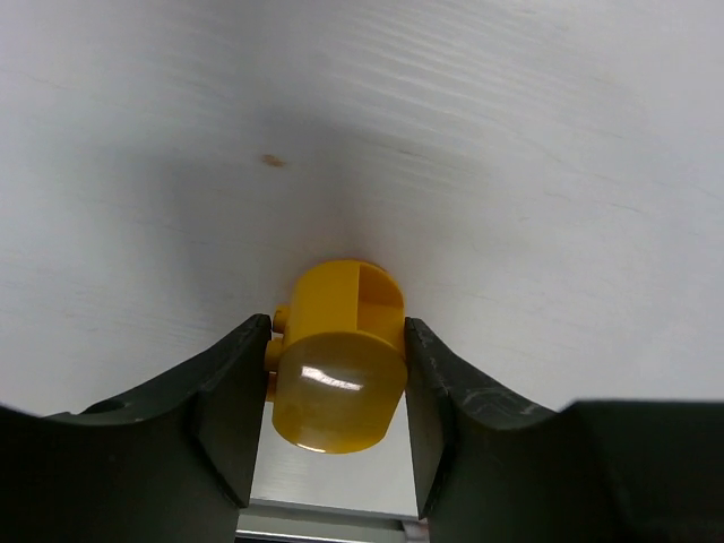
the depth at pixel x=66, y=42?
about 0.103 m

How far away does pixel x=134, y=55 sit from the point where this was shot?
about 0.105 m

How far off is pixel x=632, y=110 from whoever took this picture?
about 0.116 m

